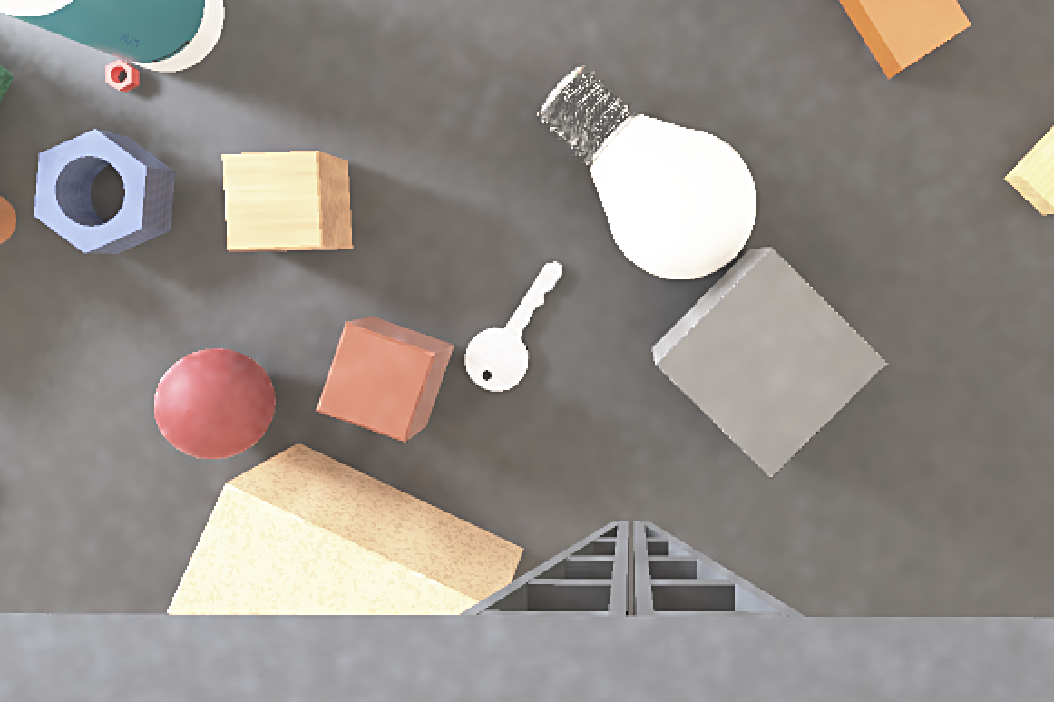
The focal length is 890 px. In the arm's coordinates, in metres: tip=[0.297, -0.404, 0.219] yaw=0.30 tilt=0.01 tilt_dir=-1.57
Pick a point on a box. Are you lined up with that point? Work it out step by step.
Box: pixel (336, 548)
Where the gripper would land: (633, 384)
Gap right in the image ≈ -0.094 m
Gap up in the image ≈ -0.044 m
Image right, in the arm's axes = (cos(yaw), sin(yaw)) = (cos(0.30), sin(0.30)) = (0.955, 0.296)
Image up, in the arm's axes = (-sin(yaw), cos(yaw)) = (-0.296, 0.955)
Move = gap right · image right + gap up · image up = -0.094 · (0.955, 0.296) + (-0.044) · (-0.296, 0.955) = (-0.077, -0.070) m
Goal = tip + move = (0.297, -0.404) + (-0.077, -0.070) = (0.220, -0.474) m
Distance to move = √((-0.077)² + (-0.070)²) = 0.104 m
Lined up (within 0.02 m)? 0.104 ≥ 0.02, so no
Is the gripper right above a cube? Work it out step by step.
Cube: pixel (766, 358)
Where the gripper would land: (633, 384)
Gap right in the image ≈ 0.043 m
Gap up in the image ≈ 0.016 m
Image right, in the arm's axes = (cos(yaw), sin(yaw)) = (cos(0.30), sin(0.30)) = (0.955, 0.296)
Image up, in the arm's axes = (-sin(yaw), cos(yaw)) = (-0.296, 0.955)
Move = gap right · image right + gap up · image up = 0.043 · (0.955, 0.296) + 0.016 · (-0.296, 0.955) = (0.036, 0.028) m
Goal = tip + move = (0.297, -0.404) + (0.036, 0.028) = (0.333, -0.376) m
Distance to move = √(0.036² + 0.028²) = 0.046 m
Lined up (within 0.02 m)? 0.046 ≥ 0.02, so no
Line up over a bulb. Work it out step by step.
Bulb: pixel (655, 180)
Where the gripper would land: (633, 384)
Gap right in the image ≈ 0.007 m
Gap up in the image ≈ 0.073 m
Image right, in the arm's axes = (cos(yaw), sin(yaw)) = (cos(0.30), sin(0.30)) = (0.955, 0.296)
Image up, in the arm's axes = (-sin(yaw), cos(yaw)) = (-0.296, 0.955)
Move = gap right · image right + gap up · image up = 0.007 · (0.955, 0.296) + 0.073 · (-0.296, 0.955) = (-0.015, 0.072) m
Goal = tip + move = (0.297, -0.404) + (-0.015, 0.072) = (0.282, -0.332) m
Distance to move = √((-0.015)² + 0.072²) = 0.074 m
Lined up before moving (within 0.02 m)? 0.074 ≥ 0.02, so no
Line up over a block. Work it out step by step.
Block: pixel (385, 378)
Where the gripper would land: (633, 384)
Gap right in the image ≈ -0.086 m
Gap up in the image ≈ 0.006 m
Image right, in the arm's axes = (cos(yaw), sin(yaw)) = (cos(0.30), sin(0.30)) = (0.955, 0.296)
Image up, in the arm's axes = (-sin(yaw), cos(yaw)) = (-0.296, 0.955)
Move = gap right · image right + gap up · image up = -0.086 · (0.955, 0.296) + 0.006 · (-0.296, 0.955) = (-0.084, -0.020) m
Goal = tip + move = (0.297, -0.404) + (-0.084, -0.020) = (0.213, -0.424) m
Distance to move = √((-0.084)² + (-0.020)²) = 0.086 m
Lined up before moving (within 0.02 m)? 0.086 ≥ 0.02, so no
